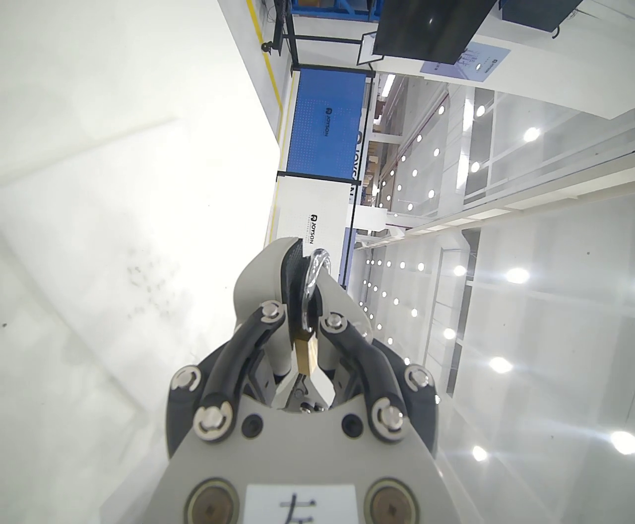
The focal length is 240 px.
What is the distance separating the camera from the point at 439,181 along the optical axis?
709.9 centimetres

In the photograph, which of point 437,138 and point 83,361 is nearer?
point 83,361

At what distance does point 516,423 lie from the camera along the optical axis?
4.619m

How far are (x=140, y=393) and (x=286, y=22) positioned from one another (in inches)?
126.45

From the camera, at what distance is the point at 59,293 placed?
0.158 meters

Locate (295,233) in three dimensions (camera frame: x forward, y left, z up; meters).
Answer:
(3.089, 0.169, 0.356)

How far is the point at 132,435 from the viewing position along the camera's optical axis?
26.7 cm

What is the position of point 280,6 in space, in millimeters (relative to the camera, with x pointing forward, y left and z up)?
(1768, 230, 2048)

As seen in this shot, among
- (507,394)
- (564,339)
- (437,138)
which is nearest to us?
(564,339)

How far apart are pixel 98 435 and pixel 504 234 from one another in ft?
23.828

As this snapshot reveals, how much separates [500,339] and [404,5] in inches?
248.79

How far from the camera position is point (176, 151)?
253 millimetres

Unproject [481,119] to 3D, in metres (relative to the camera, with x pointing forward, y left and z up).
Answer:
(6.061, -4.651, 3.793)

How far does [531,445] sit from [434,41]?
6954 mm

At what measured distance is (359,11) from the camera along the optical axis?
6.843 ft

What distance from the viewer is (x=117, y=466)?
0.802 ft

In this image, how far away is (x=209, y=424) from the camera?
6.9 centimetres

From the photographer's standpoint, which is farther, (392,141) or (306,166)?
(392,141)

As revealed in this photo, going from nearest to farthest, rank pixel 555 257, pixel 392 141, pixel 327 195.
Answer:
pixel 327 195 → pixel 555 257 → pixel 392 141

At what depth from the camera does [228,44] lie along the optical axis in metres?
0.305

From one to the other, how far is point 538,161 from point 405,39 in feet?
15.812

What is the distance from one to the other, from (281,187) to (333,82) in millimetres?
1450

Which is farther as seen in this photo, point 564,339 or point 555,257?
point 555,257
